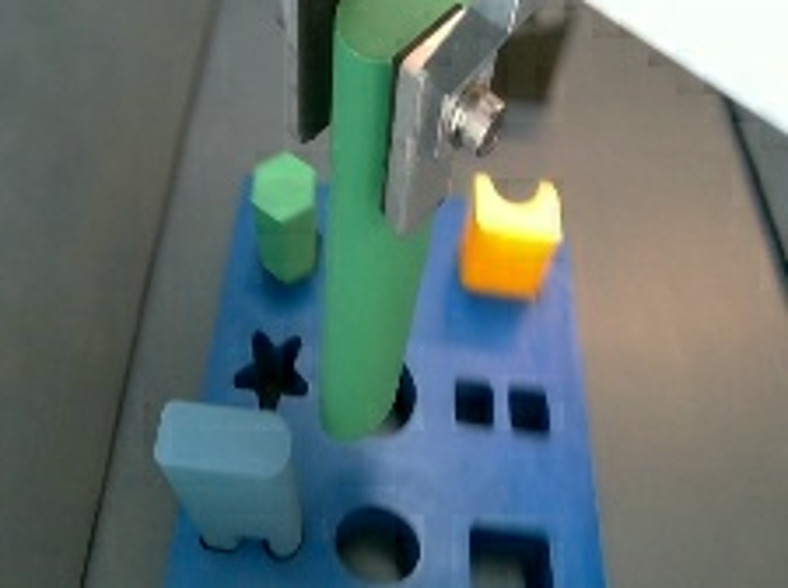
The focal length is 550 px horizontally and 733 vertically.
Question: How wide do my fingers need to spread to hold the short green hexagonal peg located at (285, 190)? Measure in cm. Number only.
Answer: 3.4

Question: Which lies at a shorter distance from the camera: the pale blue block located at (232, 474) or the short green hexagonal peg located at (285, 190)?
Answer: pale blue block

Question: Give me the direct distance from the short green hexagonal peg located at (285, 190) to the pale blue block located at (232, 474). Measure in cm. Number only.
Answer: 15.3

